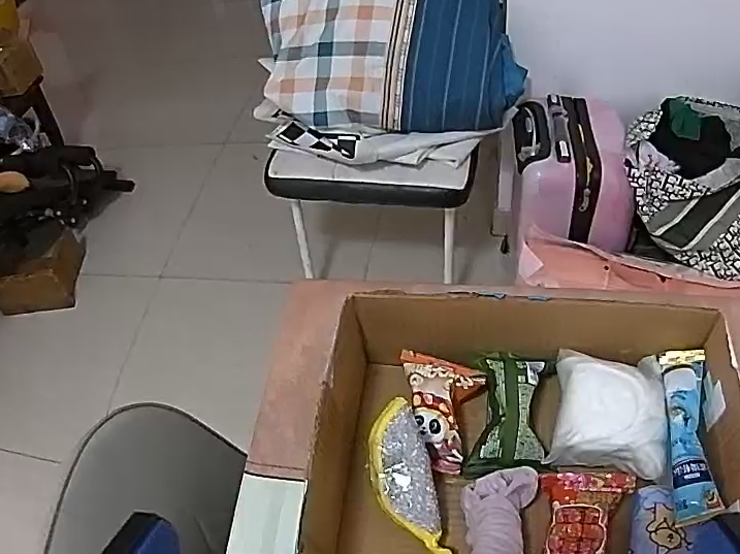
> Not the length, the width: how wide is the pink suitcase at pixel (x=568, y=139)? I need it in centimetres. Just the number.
20.6
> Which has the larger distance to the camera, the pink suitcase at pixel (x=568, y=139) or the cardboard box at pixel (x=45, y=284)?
cardboard box
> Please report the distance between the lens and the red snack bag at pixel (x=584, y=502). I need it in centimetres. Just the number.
49.3
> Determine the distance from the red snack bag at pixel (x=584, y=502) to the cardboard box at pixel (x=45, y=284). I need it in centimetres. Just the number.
165.3
